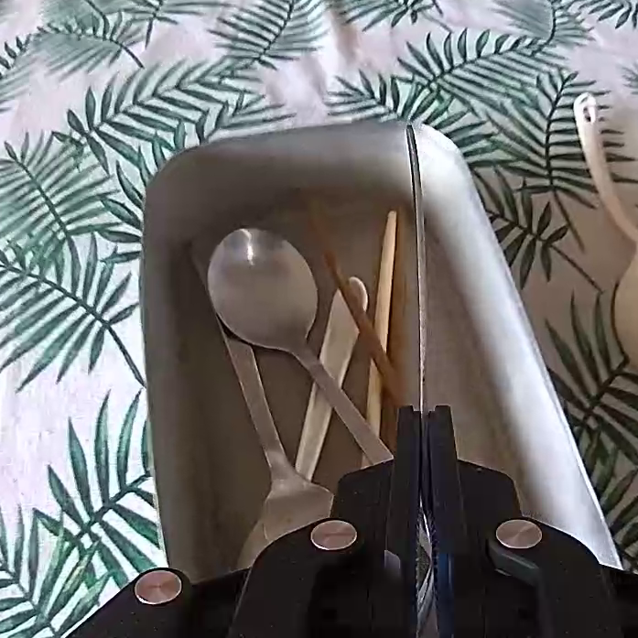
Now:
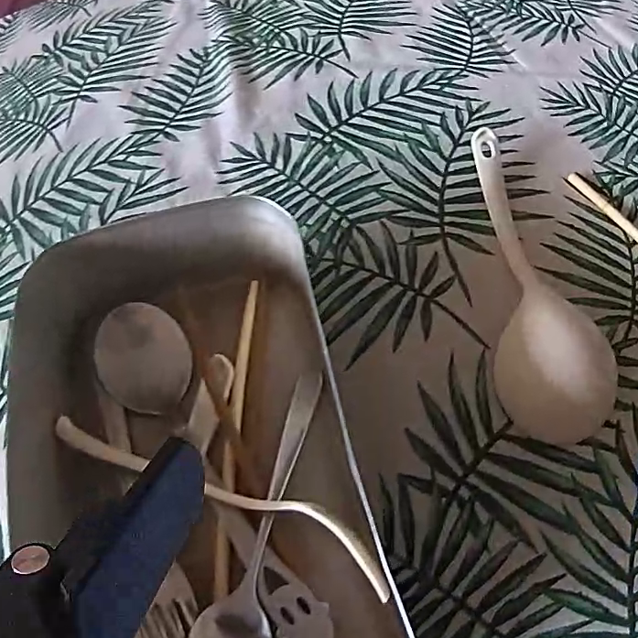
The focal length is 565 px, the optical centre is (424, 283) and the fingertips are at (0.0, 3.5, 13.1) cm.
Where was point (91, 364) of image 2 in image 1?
[202, 289]
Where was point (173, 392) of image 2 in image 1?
[297, 325]
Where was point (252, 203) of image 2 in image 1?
[394, 129]
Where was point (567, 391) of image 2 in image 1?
out of view
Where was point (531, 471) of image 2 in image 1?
out of view
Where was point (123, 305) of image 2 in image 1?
[238, 228]
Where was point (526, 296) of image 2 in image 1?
out of view
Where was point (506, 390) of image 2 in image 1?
[625, 330]
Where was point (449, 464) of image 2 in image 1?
[578, 396]
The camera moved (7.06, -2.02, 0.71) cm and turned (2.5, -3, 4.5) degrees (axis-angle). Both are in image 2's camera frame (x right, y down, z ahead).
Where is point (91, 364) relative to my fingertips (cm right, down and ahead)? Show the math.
In image 1: (202, 289)
Lens distortion: too large to triangulate
Estimated depth ≈ 21.9 cm
Right of the camera ≈ -14.9 cm
Down from the camera ≈ 3.6 cm
From the fingertips = (right, down, depth) - fingertips = (-14.9, 3.6, 21.9) - (0.0, 3.5, 13.1) = (-14.9, 0.1, 8.8) cm
Would closing now pinch that exact spot? no
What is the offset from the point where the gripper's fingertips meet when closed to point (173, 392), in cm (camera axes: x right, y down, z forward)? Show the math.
In image 1: (297, 325)
Lens distortion: too large to triangulate
Estimated depth ≈ 21.5 cm
Right of the camera ≈ -10.4 cm
Down from the camera ≈ 4.5 cm
From the fingertips = (right, down, depth) - fingertips = (-10.4, 4.5, 21.5) - (0.0, 3.5, 13.1) = (-10.4, 1.0, 8.4) cm
Would closing now pinch that exact spot? no
